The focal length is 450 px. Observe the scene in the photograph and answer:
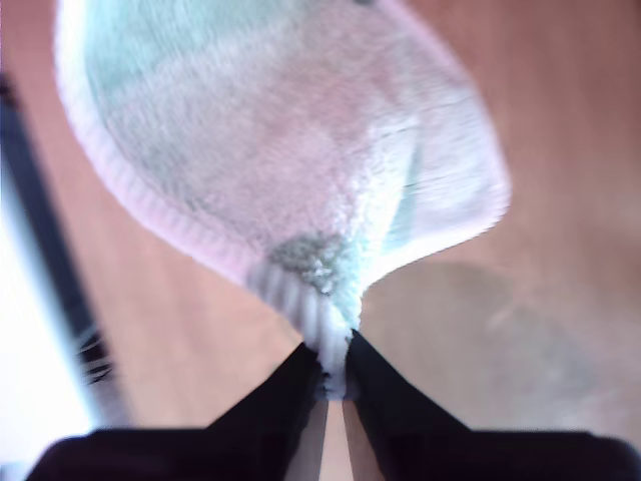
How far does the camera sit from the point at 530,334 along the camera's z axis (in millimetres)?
322

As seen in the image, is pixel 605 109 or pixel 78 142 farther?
pixel 605 109

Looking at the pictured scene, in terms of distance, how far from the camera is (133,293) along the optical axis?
0.950 feet

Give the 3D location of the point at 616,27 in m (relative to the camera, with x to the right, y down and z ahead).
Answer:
(0.200, -0.149, 0.312)

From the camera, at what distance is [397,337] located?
312 millimetres

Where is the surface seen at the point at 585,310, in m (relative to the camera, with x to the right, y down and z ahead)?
(0.184, 0.048, 0.325)

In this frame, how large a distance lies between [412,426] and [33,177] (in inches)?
11.52

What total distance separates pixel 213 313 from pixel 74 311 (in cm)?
8.8

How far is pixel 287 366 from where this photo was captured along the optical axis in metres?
0.102

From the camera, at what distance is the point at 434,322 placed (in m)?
0.314

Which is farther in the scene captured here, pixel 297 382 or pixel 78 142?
pixel 78 142

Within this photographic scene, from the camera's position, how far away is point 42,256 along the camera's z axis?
287 mm

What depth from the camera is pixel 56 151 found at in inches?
10.89

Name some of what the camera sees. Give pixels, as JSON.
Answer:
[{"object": "tea towel", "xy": [280, 150]}]

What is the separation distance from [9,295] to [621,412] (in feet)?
1.397

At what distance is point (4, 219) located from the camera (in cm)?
27.8

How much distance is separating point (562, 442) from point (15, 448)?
0.340 meters
